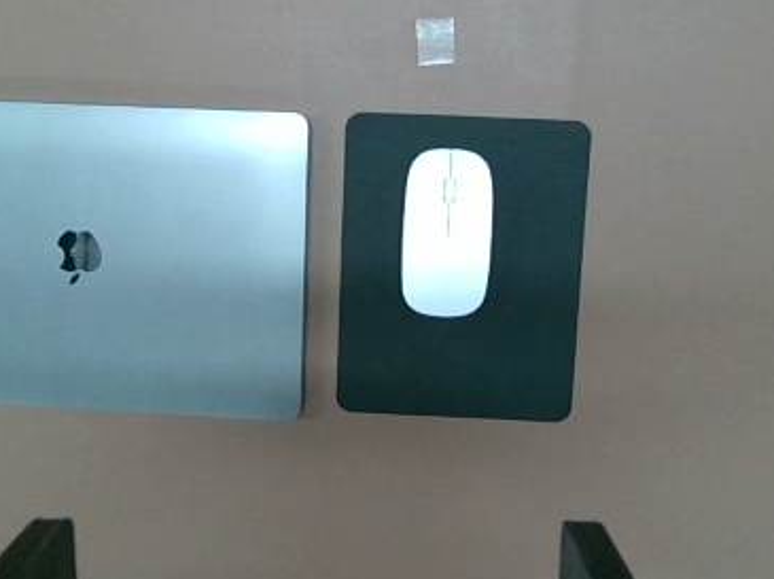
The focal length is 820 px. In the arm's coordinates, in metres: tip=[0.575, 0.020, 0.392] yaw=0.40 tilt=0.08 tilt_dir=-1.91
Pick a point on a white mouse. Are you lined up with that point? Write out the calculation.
White mouse: pixel (446, 204)
Going straight down, the gripper lands at: (388, 234)
Offset right in the picture: about 0.039 m
Offset up in the picture: about 0.019 m
Picture right, in the arm's axes = (cos(yaw), sin(yaw)) = (cos(0.40), sin(0.40)) = (0.921, 0.389)
Picture up, in the arm's axes = (-sin(yaw), cos(yaw)) = (-0.389, 0.921)
Move = offset right * picture right + offset up * picture up = 0.039 * (0.921, 0.389) + 0.019 * (-0.389, 0.921) = (0.029, 0.033) m
New position = tip + move = (0.575, 0.020) + (0.029, 0.033) = (0.604, 0.053) m
Length of the move = sqrt(0.029^2 + 0.033^2) = 0.044 m
Lined up (within 0.02 m)? 0.044 >= 0.02, so no
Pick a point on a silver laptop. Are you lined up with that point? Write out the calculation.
Silver laptop: pixel (75, 253)
Going straight down, the gripper lands at: (388, 234)
Offset right in the picture: about -0.213 m
Offset up in the picture: about -0.008 m
Picture right, in the arm's axes = (cos(yaw), sin(yaw)) = (cos(0.40), sin(0.40)) = (0.921, 0.389)
Picture up, in the arm's axes = (-sin(yaw), cos(yaw)) = (-0.389, 0.921)
Move = offset right * picture right + offset up * picture up = -0.213 * (0.921, 0.389) + (-0.008) * (-0.389, 0.921) = (-0.193, -0.090) m
New position = tip + move = (0.575, 0.020) + (-0.193, -0.090) = (0.382, -0.070) m
Length of the move = sqrt((-0.193)^2 + (-0.090)^2) = 0.213 m
Lined up (within 0.02 m)? 0.213 >= 0.02, so no
